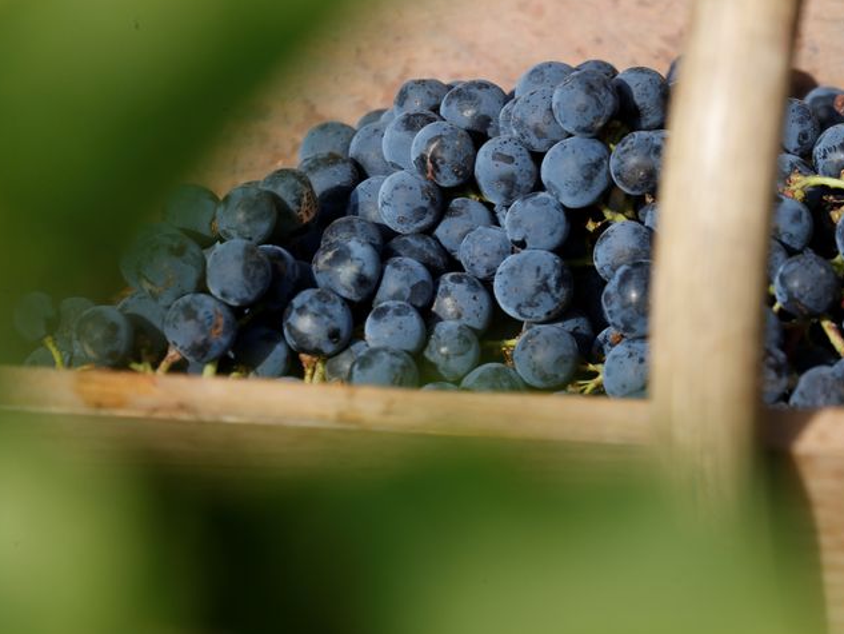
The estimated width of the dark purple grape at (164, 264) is 0.6 inches.
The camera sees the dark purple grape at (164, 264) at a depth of 11.5 inches.
